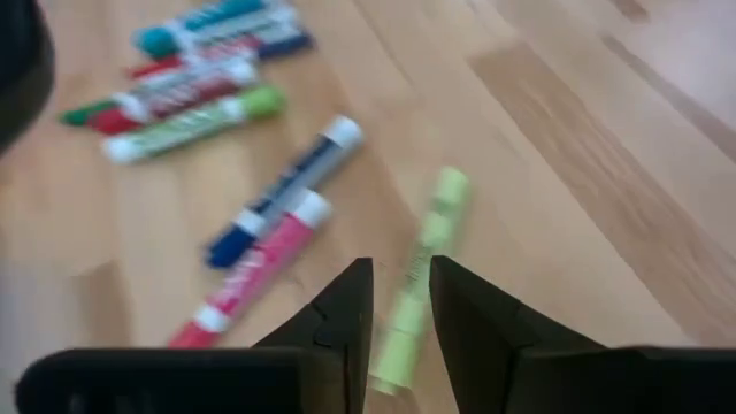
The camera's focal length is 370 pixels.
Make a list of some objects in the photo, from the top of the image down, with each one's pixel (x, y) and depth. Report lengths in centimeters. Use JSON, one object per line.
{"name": "blue marker", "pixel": [159, 41], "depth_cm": 29.4}
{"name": "red marker", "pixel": [243, 45], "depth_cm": 28.5}
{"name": "blue marker", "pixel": [267, 51], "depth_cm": 28.3}
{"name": "teal marker", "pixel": [263, 101], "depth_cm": 25.5}
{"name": "red marker", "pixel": [135, 110], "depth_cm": 26.4}
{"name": "dark green marker", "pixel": [81, 116], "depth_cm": 27.5}
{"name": "blue marker", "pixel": [343, 136], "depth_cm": 23.1}
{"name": "pink marker", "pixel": [251, 275], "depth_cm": 20.0}
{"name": "light green marker", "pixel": [397, 359], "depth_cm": 17.4}

